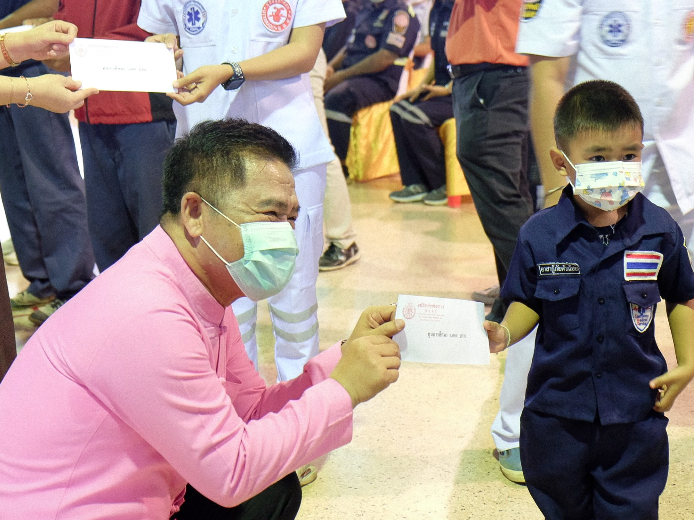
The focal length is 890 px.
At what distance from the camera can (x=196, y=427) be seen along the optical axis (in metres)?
1.43

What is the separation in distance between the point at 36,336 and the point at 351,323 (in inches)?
91.9

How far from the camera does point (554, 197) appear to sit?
213 centimetres

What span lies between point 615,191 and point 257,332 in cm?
227

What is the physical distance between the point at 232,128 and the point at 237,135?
0.03 m

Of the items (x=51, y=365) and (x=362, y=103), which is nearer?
(x=51, y=365)

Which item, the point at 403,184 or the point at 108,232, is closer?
the point at 108,232

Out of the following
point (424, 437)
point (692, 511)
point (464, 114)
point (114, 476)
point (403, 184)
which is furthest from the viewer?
point (403, 184)

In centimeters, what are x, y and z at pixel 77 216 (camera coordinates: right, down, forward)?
(-116, -19, 381)

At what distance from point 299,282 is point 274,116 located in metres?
0.49

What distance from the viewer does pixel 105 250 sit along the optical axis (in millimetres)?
3158

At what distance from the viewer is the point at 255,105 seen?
2.56 meters

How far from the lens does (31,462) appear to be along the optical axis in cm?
146

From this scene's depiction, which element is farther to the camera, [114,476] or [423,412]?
[423,412]

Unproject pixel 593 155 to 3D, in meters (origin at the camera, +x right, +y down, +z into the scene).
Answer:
(0.51, -0.22, 1.86)

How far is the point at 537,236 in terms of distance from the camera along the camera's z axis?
186 cm

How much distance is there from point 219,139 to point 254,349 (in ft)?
4.05

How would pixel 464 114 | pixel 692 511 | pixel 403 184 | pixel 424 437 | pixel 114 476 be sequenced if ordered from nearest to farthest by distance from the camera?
pixel 114 476, pixel 692 511, pixel 424 437, pixel 464 114, pixel 403 184

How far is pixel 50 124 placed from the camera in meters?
3.66

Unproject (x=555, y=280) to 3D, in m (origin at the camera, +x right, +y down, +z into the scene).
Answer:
(0.43, 0.04, 1.83)

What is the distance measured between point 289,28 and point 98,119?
0.86 metres

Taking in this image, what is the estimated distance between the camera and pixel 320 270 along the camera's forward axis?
4588mm

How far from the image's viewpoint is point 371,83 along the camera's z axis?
6876mm
